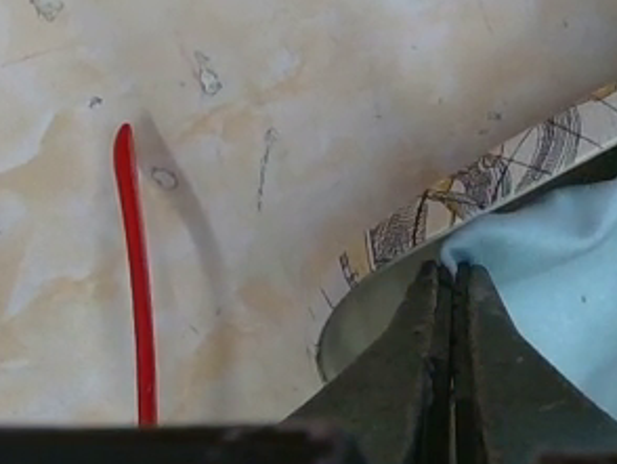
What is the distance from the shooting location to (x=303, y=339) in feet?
0.624

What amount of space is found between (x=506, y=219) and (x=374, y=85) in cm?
6.1

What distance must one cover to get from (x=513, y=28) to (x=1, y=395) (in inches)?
5.58

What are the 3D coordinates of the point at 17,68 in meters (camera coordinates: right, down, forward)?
(-0.063, -0.037, 0.192)

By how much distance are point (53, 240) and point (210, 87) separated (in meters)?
0.048

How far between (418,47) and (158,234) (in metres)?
0.074

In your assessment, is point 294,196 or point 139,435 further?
point 294,196

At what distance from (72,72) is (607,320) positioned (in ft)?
0.425

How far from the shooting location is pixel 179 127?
7.56 inches

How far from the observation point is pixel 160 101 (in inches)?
7.57

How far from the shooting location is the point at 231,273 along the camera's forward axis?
0.191 meters

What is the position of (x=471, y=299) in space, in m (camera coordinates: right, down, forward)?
(0.025, 0.010, 0.125)

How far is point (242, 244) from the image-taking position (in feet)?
0.627

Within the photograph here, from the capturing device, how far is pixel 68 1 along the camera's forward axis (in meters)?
0.193

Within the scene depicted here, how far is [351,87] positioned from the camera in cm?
19.3

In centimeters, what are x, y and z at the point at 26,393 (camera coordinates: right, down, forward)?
(-5.9, 3.4, 18.9)

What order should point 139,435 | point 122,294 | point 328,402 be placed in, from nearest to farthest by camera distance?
point 139,435, point 328,402, point 122,294

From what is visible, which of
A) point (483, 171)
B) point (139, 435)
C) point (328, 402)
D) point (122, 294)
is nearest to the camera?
point (139, 435)

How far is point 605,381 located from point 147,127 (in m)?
0.115

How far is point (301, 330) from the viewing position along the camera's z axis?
0.624ft

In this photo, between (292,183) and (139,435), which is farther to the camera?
(292,183)

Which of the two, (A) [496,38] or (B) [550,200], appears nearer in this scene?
(B) [550,200]

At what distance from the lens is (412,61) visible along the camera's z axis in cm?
19.4
